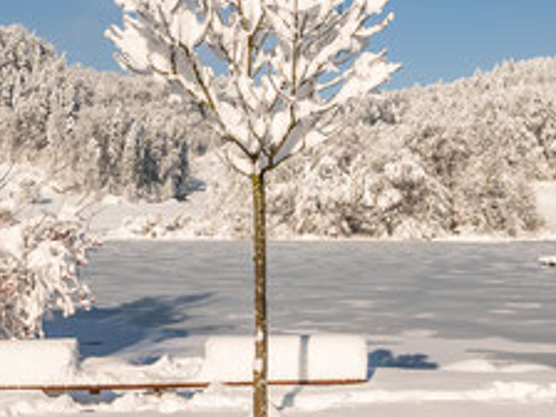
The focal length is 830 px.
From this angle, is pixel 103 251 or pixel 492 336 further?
pixel 103 251

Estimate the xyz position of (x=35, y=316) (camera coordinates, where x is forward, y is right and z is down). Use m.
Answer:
(11.77, -3.34, 1.47)

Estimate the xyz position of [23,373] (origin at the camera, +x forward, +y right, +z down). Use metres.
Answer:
(9.68, -2.87, 1.85)

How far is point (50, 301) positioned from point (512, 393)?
7.06 meters

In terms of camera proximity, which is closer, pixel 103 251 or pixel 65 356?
pixel 65 356

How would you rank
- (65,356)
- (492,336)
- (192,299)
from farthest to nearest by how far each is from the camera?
(192,299)
(492,336)
(65,356)

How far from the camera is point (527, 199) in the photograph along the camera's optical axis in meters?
61.3

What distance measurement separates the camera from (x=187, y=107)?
6.89m

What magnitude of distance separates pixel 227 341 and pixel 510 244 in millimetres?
45498

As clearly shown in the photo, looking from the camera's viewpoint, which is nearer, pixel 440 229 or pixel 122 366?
pixel 122 366

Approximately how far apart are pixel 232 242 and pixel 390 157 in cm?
1319

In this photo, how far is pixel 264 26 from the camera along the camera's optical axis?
699 centimetres

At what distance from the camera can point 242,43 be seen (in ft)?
22.7

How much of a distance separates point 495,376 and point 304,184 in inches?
2013

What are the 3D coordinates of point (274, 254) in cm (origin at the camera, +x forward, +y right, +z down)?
(4258, -12, 226)

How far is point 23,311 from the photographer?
11890 mm

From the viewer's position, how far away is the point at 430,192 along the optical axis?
59.8 m

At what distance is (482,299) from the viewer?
2365 centimetres

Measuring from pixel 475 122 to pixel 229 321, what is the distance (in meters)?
54.3

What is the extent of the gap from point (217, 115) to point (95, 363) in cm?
525

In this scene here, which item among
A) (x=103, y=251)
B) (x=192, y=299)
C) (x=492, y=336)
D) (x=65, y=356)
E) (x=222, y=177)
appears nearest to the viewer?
(x=65, y=356)

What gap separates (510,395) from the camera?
881cm

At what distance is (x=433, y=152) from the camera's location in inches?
2453
